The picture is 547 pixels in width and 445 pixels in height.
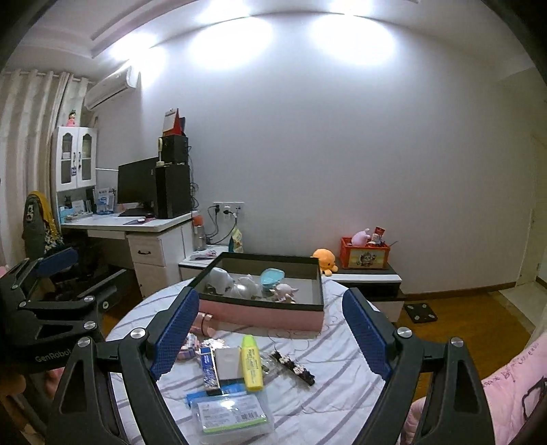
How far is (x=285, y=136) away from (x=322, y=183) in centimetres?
42.0

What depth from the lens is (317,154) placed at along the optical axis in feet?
4.460

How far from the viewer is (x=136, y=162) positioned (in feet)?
4.679

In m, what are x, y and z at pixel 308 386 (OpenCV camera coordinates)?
(0.054, 0.209, 0.233)

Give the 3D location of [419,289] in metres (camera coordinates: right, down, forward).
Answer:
(1.316, 0.476, 1.467)

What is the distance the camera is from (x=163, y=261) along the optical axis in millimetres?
1159

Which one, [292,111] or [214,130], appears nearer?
[292,111]

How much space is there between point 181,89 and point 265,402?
199.3 centimetres

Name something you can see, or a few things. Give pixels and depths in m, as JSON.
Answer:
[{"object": "round table", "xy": [342, 386], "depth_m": 0.223}, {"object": "teal bowl", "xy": [272, 277], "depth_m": 0.490}]

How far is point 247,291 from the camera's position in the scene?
0.428m

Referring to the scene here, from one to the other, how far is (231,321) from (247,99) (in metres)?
1.501

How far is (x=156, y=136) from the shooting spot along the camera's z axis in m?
1.505

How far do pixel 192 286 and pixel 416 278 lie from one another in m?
1.765

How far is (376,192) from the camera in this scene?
4.446 feet

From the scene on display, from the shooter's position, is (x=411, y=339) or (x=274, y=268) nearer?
(x=411, y=339)

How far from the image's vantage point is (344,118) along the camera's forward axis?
1257 mm

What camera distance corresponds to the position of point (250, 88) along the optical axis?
129.7 centimetres

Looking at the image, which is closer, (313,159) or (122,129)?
(313,159)
